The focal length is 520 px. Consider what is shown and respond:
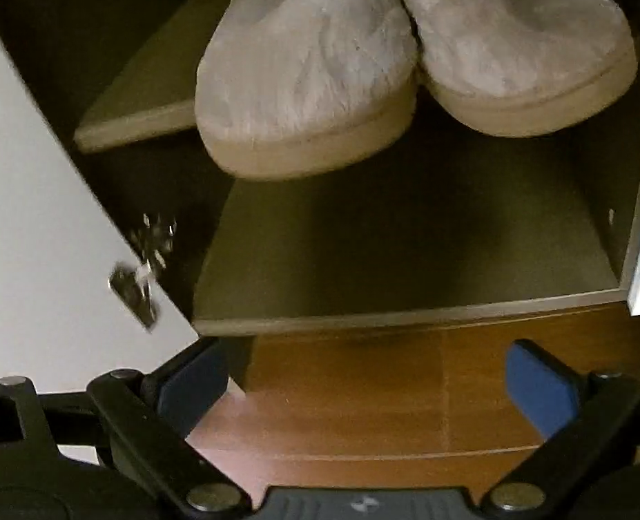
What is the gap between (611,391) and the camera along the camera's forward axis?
0.086 m

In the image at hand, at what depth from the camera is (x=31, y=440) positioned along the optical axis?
7.3 cm

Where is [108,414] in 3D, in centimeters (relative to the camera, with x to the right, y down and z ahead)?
(-3.9, 2.9, 8.7)

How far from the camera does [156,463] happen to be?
0.238 ft

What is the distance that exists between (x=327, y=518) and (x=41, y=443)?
0.049m

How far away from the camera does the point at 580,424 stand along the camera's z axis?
76mm

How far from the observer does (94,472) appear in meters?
0.067

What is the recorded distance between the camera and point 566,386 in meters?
0.099

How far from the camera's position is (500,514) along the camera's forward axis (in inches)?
2.29

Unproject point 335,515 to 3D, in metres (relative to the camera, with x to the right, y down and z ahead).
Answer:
(0.001, 0.033, 0.061)

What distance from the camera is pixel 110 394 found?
94 millimetres

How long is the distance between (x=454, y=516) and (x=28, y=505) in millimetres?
57

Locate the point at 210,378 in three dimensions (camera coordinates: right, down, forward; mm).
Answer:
(-28, 30, 128)

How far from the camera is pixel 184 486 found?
68 millimetres
